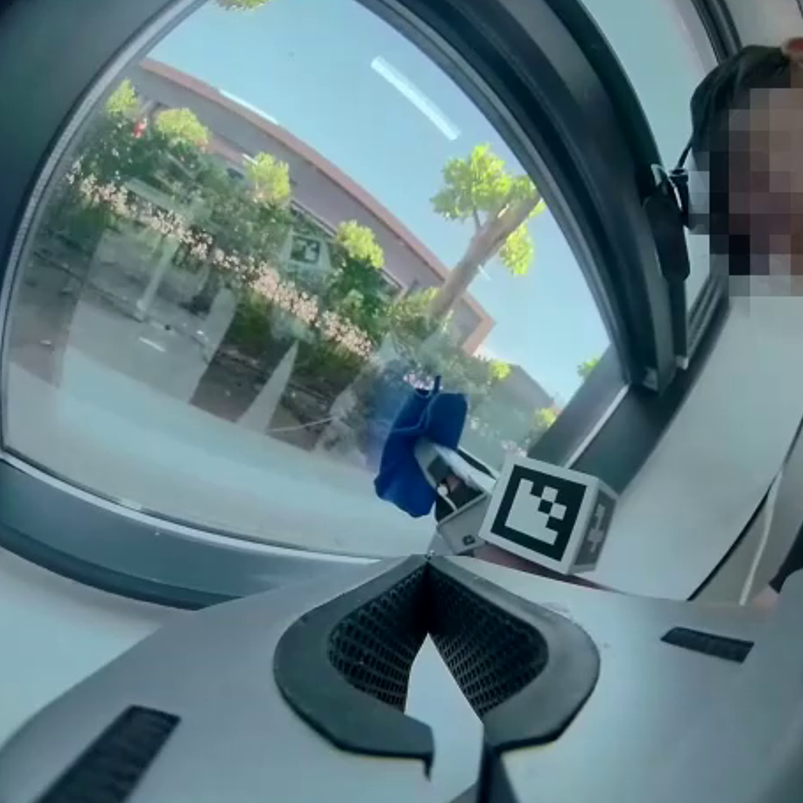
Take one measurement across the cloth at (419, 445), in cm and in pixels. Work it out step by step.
True size ≈ 13.7 cm
Edge pixels: (396, 506), (442, 389)
Apparent size = √((442 - 396)² + (506 - 389)²) = 126 px
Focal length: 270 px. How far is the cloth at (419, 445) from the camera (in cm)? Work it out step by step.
Distance = focal length · true size / apparent size = 270 · 13.7 / 126 = 29.4 cm
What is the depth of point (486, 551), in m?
0.181
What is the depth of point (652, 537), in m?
0.411
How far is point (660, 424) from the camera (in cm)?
45.7
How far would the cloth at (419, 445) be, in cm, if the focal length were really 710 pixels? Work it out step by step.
Distance = focal length · true size / apparent size = 710 · 13.7 / 126 = 77.2 cm
